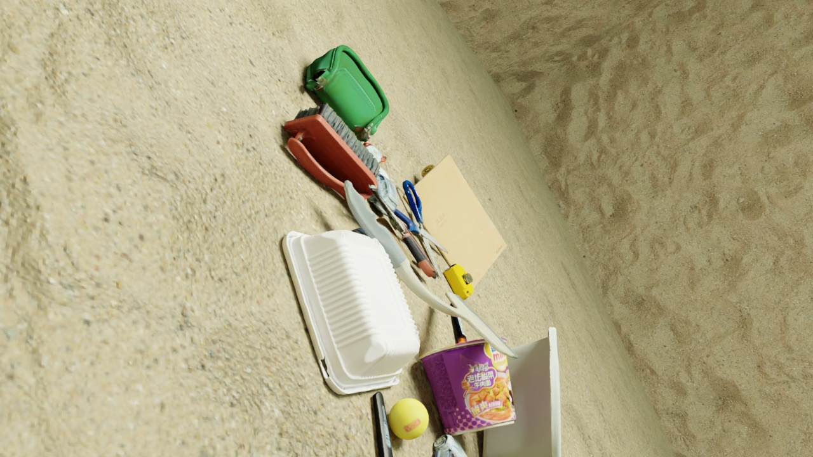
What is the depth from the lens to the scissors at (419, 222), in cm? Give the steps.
Opposite edges: (404, 181), (436, 278)
Actual size across the line of sight ≈ 16.5 cm
Apparent size = √((436 − 404)² + (278 − 181)²) = 102 px
Focal length ≈ 580 px
Distance from the camera = focal length × actual size ÷ apparent size = 580 × 16.5 ÷ 102 = 93.8 cm
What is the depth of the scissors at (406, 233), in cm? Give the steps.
Opposite edges: (370, 186), (434, 277)
Actual size across the line of sight ≈ 15.1 cm
Apparent size = √((434 − 370)² + (277 − 186)²) = 111 px
Distance from the camera = focal length × actual size ÷ apparent size = 580 × 15.1 ÷ 111 = 78.9 cm
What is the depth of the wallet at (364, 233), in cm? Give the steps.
Opposite edges: (354, 228), (403, 281)
Actual size across the line of sight ≈ 9.2 cm
Apparent size = √((403 − 354)² + (281 − 228)²) = 72 px
Distance from the camera = focal length × actual size ÷ apparent size = 580 × 9.2 ÷ 72 = 74.1 cm
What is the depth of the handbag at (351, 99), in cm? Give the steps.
Opposite edges: (316, 59), (382, 120)
Actual size across the line of sight ≈ 13.5 cm
Apparent size = √((382 − 316)² + (120 − 59)²) = 90 px
Distance from the camera = focal length × actual size ÷ apparent size = 580 × 13.5 ÷ 90 = 87.0 cm
